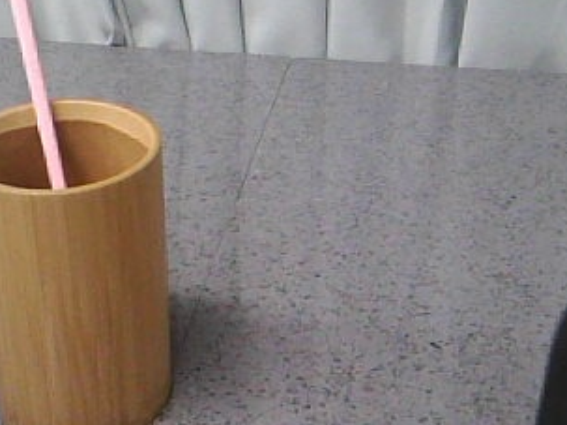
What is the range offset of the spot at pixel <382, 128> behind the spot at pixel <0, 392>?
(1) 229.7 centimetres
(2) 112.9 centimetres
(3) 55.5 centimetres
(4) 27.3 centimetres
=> 4
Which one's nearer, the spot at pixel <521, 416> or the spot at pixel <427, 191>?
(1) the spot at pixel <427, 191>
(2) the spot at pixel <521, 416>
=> 2
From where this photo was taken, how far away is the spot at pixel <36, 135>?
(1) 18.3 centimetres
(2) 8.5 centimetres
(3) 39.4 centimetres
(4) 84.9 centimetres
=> 3
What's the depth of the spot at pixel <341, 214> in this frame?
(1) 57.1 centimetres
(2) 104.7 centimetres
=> 1
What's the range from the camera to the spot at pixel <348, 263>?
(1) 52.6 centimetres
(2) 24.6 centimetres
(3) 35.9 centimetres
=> 1
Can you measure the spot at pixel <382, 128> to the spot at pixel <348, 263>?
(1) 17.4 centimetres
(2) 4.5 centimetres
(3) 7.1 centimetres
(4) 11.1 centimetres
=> 1
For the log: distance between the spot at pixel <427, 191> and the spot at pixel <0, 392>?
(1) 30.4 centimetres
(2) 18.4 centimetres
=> 1
